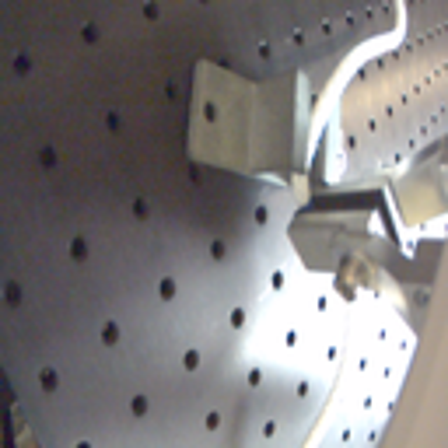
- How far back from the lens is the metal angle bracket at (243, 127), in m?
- 0.146 meters
